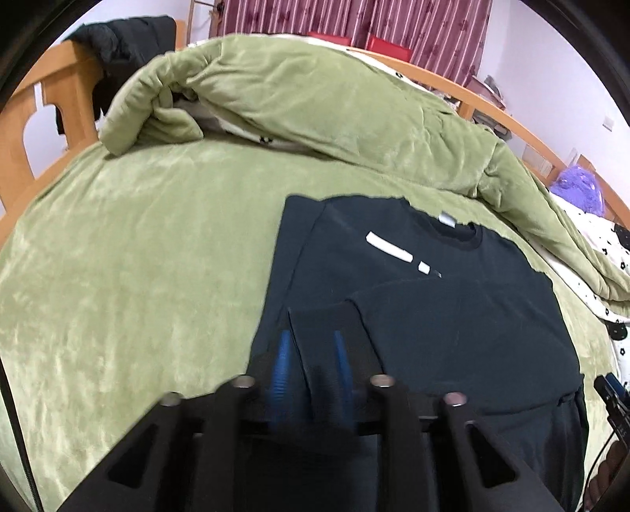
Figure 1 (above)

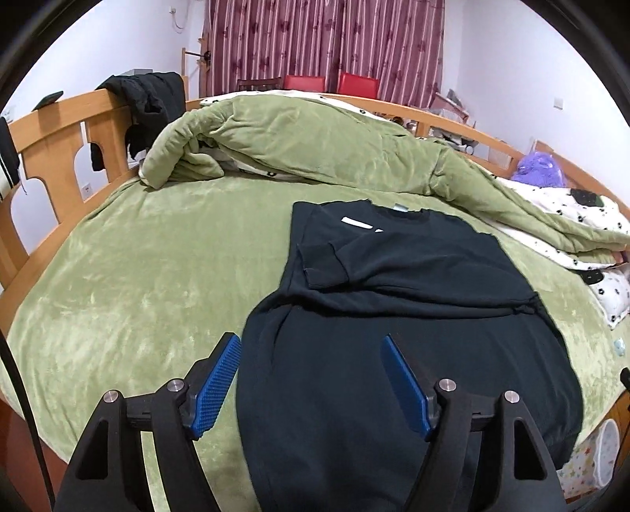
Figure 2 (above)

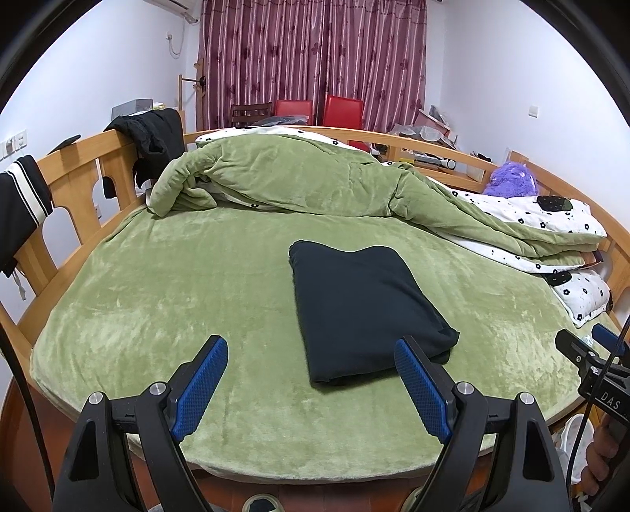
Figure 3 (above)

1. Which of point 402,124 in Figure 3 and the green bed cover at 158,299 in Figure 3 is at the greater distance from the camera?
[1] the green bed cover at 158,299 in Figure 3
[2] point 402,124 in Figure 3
[2]
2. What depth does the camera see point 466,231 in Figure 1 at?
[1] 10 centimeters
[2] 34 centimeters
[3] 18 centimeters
[2]
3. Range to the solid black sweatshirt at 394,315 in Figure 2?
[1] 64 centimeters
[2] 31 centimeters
[2]
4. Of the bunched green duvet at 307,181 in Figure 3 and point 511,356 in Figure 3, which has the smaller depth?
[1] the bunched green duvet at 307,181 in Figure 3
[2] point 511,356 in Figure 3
[2]
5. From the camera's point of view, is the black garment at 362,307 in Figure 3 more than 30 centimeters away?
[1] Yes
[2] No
[1]
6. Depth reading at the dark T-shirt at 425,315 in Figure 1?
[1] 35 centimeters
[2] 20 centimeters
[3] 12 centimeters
[2]
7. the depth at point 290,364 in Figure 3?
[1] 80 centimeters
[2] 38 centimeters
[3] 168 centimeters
[2]
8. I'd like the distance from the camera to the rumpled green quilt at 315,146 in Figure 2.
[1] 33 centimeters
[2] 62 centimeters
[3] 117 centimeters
[2]
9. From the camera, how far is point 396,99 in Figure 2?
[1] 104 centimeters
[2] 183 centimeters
[2]
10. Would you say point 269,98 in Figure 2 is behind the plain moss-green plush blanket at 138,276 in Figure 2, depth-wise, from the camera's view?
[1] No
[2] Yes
[2]
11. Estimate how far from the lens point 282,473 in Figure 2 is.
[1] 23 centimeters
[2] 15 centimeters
[2]
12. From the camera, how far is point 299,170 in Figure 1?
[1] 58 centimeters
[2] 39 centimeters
[2]
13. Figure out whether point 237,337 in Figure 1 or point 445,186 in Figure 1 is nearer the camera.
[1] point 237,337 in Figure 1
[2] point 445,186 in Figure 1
[1]
